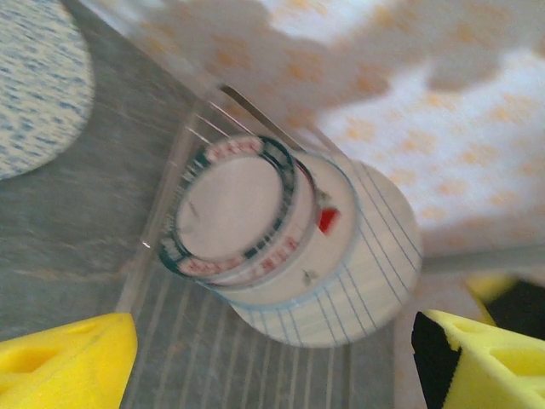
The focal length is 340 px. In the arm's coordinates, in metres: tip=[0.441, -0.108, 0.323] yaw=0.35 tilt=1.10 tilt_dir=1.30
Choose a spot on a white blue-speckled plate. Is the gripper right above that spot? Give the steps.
White blue-speckled plate: pixel (46, 74)
Spot straight below the gripper: (10, 331)
Error right in the picture ≈ -0.029 m, ignoring height (the point only appears right of the landing spot because of the viewpoint)
Error up in the picture ≈ 0.242 m
Picture right, in the arm's axes = (cos(yaw), sin(yaw)) = (cos(0.35), sin(0.35)) = (0.939, 0.343)
Picture up, in the arm's axes = (-sin(yaw), cos(yaw)) = (-0.343, 0.939)
Move = error right × picture right + error up × picture up = -0.029 × (0.939, 0.343) + 0.242 × (-0.343, 0.939) = (-0.110, 0.217) m
Target = tip + move = (0.441, -0.108) + (-0.110, 0.217) = (0.331, 0.109) m
Length of the move = √((-0.110)² + 0.217²) = 0.243 m
Lined up (within 0.02 m)? 0.243 ≥ 0.02, so no
